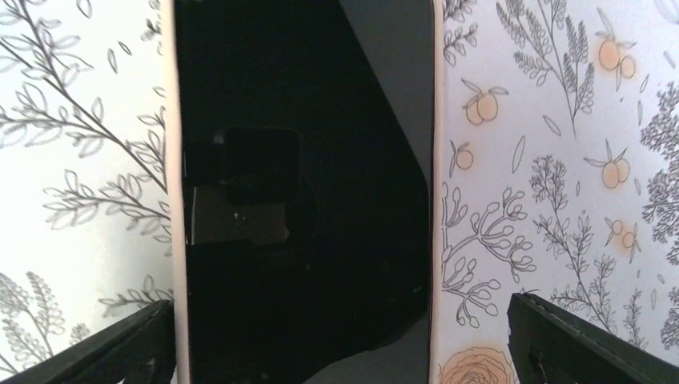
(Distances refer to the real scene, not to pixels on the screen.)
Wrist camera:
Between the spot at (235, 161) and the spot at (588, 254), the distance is 14.2cm.
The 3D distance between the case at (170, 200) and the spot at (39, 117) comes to 3.6cm.
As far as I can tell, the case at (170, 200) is 9.3cm from the camera.
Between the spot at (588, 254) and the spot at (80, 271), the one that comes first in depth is the spot at (80, 271).
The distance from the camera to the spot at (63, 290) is 8.9cm.
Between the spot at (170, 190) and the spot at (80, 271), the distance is 3.1cm.
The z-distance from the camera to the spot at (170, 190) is 9.2cm.
